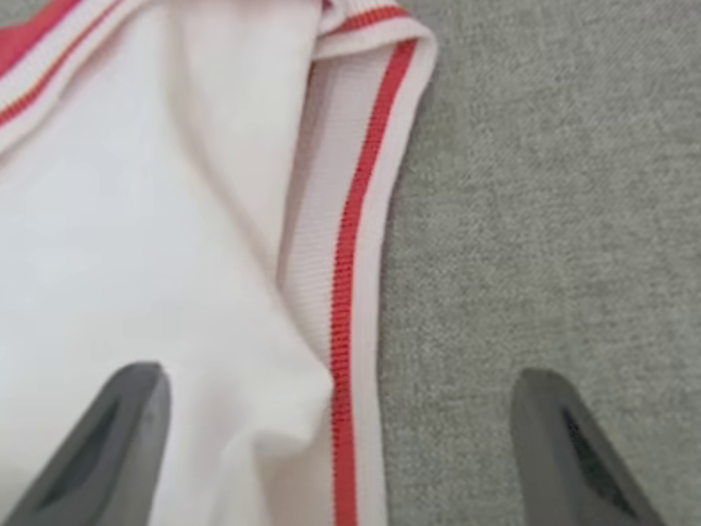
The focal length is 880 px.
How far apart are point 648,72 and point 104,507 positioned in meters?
0.121

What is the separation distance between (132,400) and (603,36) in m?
0.111

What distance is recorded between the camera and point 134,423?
95 millimetres

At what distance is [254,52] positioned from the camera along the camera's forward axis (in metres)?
0.149

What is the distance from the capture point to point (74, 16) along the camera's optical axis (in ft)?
0.483

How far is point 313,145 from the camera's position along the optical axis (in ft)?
0.508

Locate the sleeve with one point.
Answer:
[334, 409]

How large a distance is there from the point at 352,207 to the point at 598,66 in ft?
0.171

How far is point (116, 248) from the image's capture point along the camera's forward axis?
138 mm

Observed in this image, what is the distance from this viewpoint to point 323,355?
13.8 cm

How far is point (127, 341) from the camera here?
133 mm

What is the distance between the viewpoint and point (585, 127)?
0.154m

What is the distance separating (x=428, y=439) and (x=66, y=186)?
7.1 cm

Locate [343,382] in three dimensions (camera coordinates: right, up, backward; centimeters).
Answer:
(-0.1, -1.9, -13.5)

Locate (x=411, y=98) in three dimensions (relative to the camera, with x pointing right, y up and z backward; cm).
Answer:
(1.1, 2.9, -15.8)
